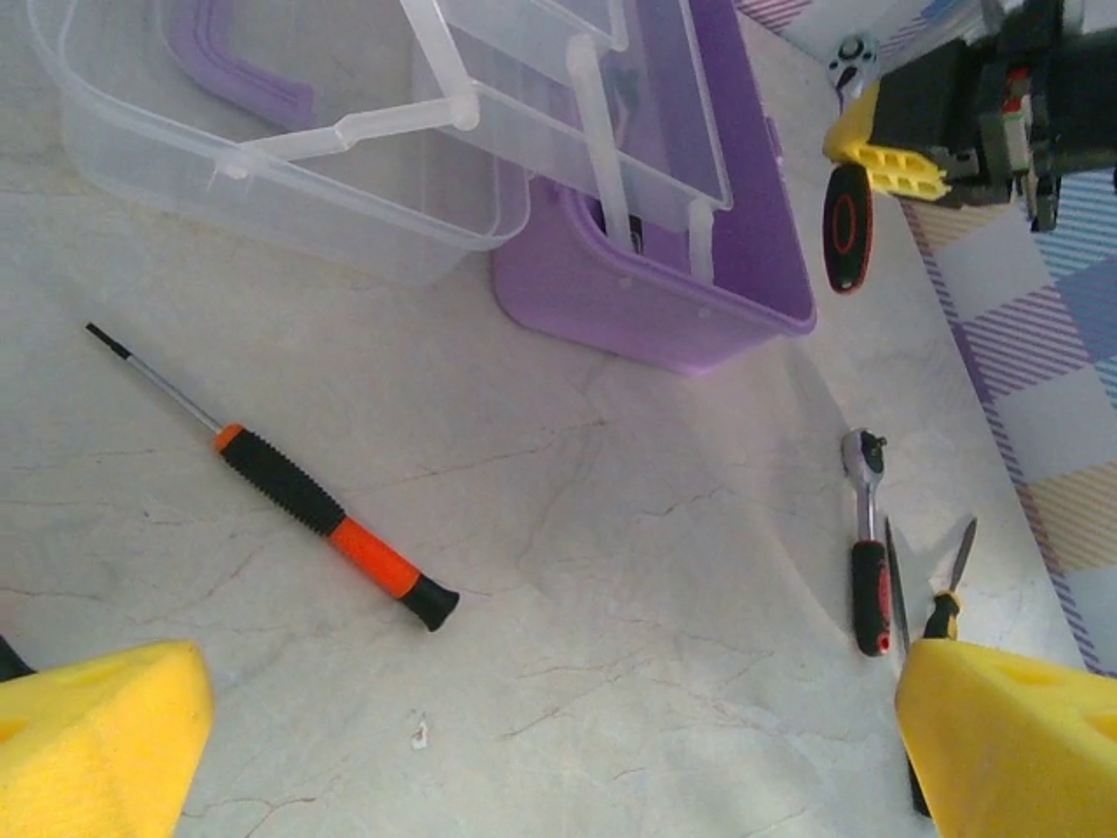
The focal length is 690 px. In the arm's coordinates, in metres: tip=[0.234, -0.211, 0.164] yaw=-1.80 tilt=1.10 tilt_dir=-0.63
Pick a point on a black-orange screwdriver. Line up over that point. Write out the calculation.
Black-orange screwdriver: pixel (241, 449)
Where the gripper would land: (246, 744)
Offset right in the picture ≈ -0.021 m
Offset up in the picture ≈ 0.082 m
Picture right, in the arm's axes = (cos(yaw), sin(yaw)) = (cos(-1.80), sin(-1.80)) = (-0.227, -0.974)
Picture up, in the arm's axes = (-sin(yaw), cos(yaw)) = (0.974, -0.227)
Move = offset right × picture right + offset up × picture up = -0.021 × (-0.227, -0.974) + 0.082 × (0.974, -0.227) = (0.085, 0.002) m
New position = tip + move = (0.234, -0.211) + (0.085, 0.002) = (0.319, -0.209) m
Distance to move = √(0.085² + 0.002²) = 0.085 m
Lined up already (within 0.02 m)? 0.085 ≥ 0.02, so no
